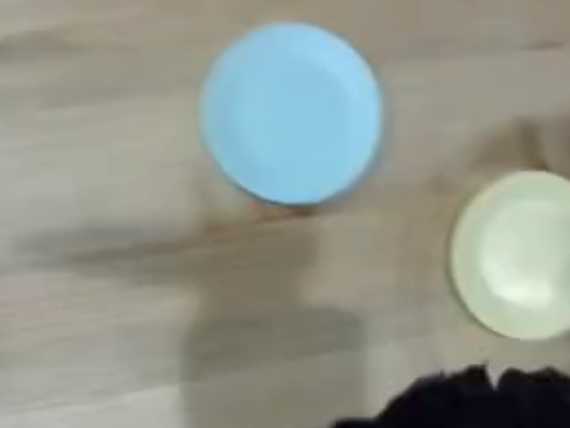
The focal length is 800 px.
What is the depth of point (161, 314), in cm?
50.3
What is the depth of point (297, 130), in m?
0.511
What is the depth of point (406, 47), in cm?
52.9
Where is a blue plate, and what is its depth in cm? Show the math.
Pixel: (290, 93)
Edges: (202, 113), (382, 113)
Size in the image = 382 - 202 = 180 px
Real size ≈ 11.6 cm
Distance = focal length · real size / size in the image = 800 · 11.6 / 180 = 51.6 cm
